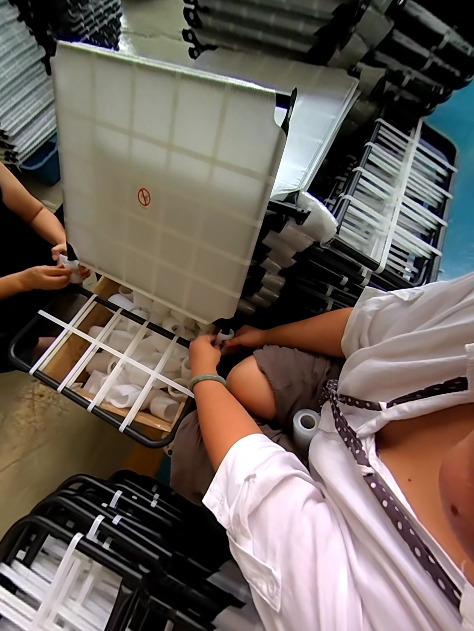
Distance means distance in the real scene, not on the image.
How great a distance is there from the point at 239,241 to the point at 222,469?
40.2cm

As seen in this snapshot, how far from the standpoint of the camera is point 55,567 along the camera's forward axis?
477mm

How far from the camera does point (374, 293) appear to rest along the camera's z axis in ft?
1.338

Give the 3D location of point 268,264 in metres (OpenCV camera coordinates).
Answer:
(0.086, -0.138, 0.652)

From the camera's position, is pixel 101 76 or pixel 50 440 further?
pixel 50 440

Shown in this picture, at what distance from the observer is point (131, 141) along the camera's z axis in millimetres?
501

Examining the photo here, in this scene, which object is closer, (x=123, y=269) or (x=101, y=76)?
(x=101, y=76)

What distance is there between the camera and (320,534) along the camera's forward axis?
0.735 ft

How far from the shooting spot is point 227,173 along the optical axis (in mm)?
447

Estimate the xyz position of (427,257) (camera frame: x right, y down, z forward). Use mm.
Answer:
(440, -135, 553)

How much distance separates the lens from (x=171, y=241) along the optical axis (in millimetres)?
550

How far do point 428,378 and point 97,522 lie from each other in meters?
0.608

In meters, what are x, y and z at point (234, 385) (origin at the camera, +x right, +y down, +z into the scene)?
(-0.006, 0.137, 0.473)

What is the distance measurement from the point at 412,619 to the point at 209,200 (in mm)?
555

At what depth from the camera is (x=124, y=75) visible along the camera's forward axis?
45.1cm

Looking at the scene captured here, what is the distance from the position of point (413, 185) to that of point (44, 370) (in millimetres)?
1089

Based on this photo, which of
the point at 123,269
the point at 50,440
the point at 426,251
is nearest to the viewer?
the point at 426,251

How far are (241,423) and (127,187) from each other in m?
0.551

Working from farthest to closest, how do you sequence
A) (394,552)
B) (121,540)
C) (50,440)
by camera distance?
(50,440) → (121,540) → (394,552)

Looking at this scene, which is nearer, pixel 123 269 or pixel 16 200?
pixel 123 269

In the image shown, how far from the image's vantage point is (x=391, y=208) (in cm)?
57.8

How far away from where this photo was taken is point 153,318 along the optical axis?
840 millimetres

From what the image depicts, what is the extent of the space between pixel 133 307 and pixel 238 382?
523mm
